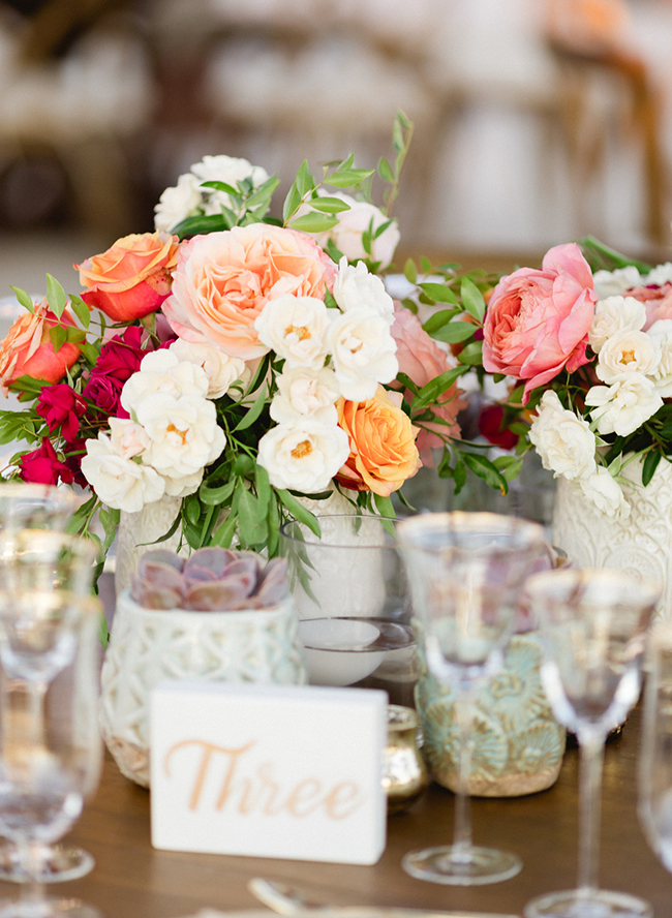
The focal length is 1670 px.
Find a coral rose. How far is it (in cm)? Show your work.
Pixel: (242, 283)
Opposite edges: (168, 318), (316, 246)
Size in the image = √((316 - 168)² + (318 - 246)²) = 165 px
Physical size ≈ 10.1 cm
Depth = focal length × physical size / size in the image = 1670 × 10.1 / 165 = 102.2 cm
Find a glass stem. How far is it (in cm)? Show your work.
Pixel: (464, 773)
Opposite edges: (462, 858), (464, 686)
Size in the image = √((464 - 462)² + (858 - 686)²) = 172 px
Physical size ≈ 8.9 cm
Depth = focal length × physical size / size in the image = 1670 × 8.9 / 172 = 86.4 cm
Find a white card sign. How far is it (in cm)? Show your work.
Pixel: (268, 771)
Opposite edges: (152, 757), (382, 786)
Size in the image = √((382 - 152)² + (786 - 757)²) = 232 px
Physical size ≈ 12.0 cm
Depth = focal length × physical size / size in the image = 1670 × 12.0 / 232 = 86.4 cm
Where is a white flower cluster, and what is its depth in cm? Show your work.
Pixel: (323, 374)
Opposite edges: (289, 488), (358, 263)
Size in the image = √((358 - 289)² + (488 - 263)²) = 235 px
Physical size ≈ 14.0 cm
Depth = focal length × physical size / size in the image = 1670 × 14.0 / 235 = 99.5 cm
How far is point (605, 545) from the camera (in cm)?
110.1
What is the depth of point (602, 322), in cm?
108.3
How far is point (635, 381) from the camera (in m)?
1.053
